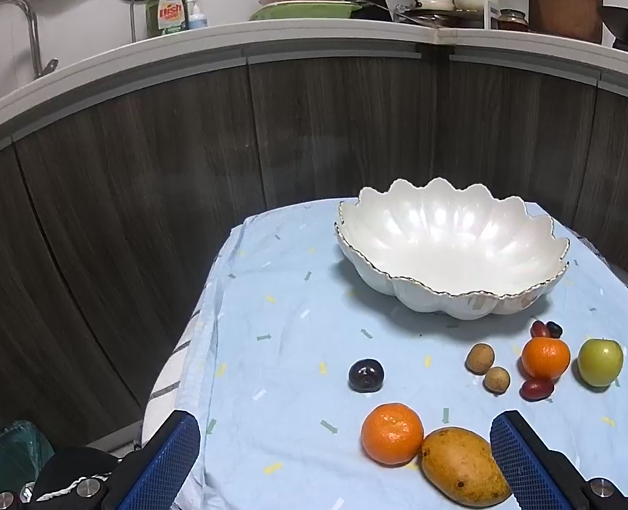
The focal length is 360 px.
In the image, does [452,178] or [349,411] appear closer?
[349,411]

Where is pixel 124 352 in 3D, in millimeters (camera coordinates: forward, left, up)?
(618, 384, -180)

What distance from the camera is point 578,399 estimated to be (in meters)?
0.232

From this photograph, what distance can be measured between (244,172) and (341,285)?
1.039ft

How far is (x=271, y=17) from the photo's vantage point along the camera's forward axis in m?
0.811

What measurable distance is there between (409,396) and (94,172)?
1.769 ft

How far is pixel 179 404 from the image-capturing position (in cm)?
27.8

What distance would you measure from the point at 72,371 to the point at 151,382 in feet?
0.608

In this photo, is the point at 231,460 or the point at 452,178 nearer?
the point at 231,460

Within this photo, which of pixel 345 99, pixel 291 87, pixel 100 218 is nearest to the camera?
pixel 100 218

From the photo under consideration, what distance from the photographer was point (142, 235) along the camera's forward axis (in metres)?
0.560

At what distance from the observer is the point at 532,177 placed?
59.9cm

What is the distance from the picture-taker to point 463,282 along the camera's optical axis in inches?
15.43

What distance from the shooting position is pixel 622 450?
0.175m

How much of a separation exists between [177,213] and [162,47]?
28.4 centimetres

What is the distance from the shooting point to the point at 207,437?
248mm

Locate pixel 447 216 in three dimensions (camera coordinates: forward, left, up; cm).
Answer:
(49.7, -19.6, 6.1)

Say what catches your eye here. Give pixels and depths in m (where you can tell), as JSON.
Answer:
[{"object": "tangerine", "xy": [393, 434], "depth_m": 0.208}, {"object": "mango", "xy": [465, 474], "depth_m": 0.174}, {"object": "white counter", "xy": [326, 36], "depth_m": 0.551}, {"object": "green dish-soap bottle", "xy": [168, 13]}, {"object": "dark plum", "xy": [365, 374], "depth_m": 0.273}, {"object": "pale blue cloth", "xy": [292, 497], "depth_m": 0.202}]
